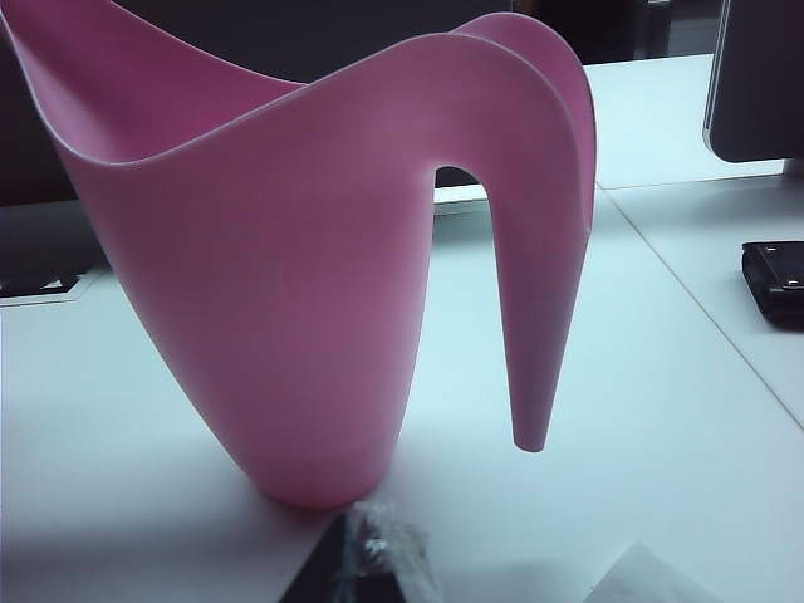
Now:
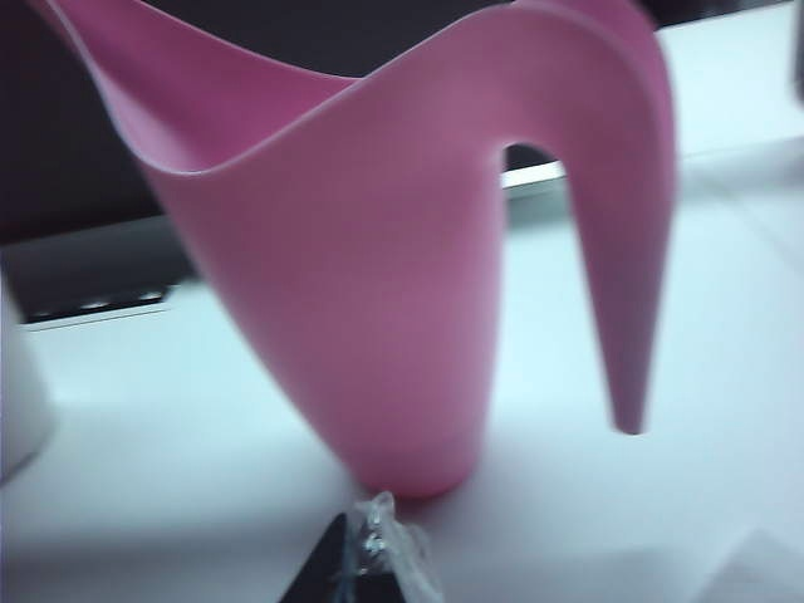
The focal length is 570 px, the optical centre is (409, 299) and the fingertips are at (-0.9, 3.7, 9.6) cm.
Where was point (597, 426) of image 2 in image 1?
[500, 441]
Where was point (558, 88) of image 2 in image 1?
[487, 119]
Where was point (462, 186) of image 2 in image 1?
[389, 202]
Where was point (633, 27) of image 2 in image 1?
[562, 69]
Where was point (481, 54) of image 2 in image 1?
[417, 79]
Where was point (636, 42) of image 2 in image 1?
[563, 83]
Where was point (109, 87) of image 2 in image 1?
[33, 67]
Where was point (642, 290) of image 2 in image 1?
[550, 316]
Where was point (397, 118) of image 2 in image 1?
[331, 131]
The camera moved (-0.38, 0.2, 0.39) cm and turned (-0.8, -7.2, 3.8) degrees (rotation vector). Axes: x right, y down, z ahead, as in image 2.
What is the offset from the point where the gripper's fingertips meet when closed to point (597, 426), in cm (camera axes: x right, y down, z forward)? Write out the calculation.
Match in image 1: (500, 441)
Lens distortion: small, but there's too little parallax to triangulate reliably
Depth: about 30.0 cm
Right of the camera = (x - centre x) * depth / focal length = (597 - 409) * 30.0 / 570 = 9.9 cm
Down from the camera = (y - centre y) * depth / focal length = (426 - 299) * 30.0 / 570 = 6.7 cm
From the fingertips = (right, down, depth) - fingertips = (9.9, 6.7, 30.0) - (-0.9, 3.7, 9.6) = (10.8, 3.0, 20.4) cm
Is that point where the fingertips would close? no
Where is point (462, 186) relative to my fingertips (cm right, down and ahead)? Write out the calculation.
Match in image 1: (389, 202)
Lens distortion: small
With the camera's turn undone = (389, 202) rotated by (0.8, 7.2, -3.8) degrees = (454, 193)
Disparity in x = 454 - 462 = -8 px, too small to triangulate
Depth: about 18.1 cm
Right of the camera = (x - centre x) * depth / focal length = (462 - 409) * 18.1 / 570 = 1.7 cm
Down from the camera = (y - centre y) * depth / focal length = (186 - 299) * 18.1 / 570 = -3.6 cm
From the fingertips = (right, down, depth) - fingertips = (1.7, -3.6, 18.1) - (-0.9, 3.7, 9.6) = (2.6, -7.3, 8.5) cm
Is that point where the fingertips would close? no
